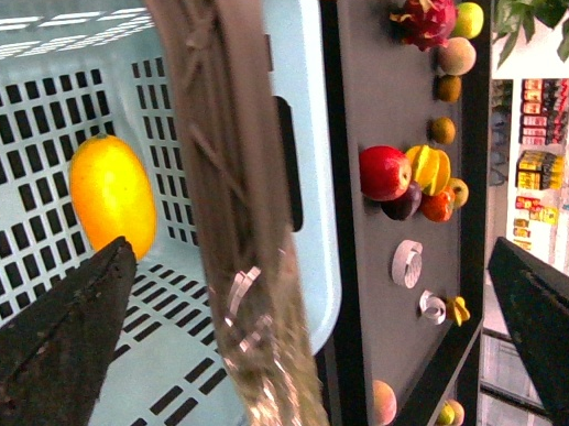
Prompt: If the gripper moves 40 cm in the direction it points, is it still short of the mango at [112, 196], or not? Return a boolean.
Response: false

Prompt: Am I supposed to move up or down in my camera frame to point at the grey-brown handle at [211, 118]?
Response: up

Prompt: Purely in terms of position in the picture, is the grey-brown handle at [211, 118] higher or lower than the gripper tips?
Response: higher

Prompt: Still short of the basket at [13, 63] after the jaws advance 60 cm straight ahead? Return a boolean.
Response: false

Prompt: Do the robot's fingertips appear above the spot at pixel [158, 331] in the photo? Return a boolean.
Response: true

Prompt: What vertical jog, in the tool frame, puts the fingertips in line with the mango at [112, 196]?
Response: down by 11.6 cm

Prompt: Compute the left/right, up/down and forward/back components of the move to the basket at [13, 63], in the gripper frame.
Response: left by 19.5 cm, down by 2.7 cm, forward by 23.7 cm

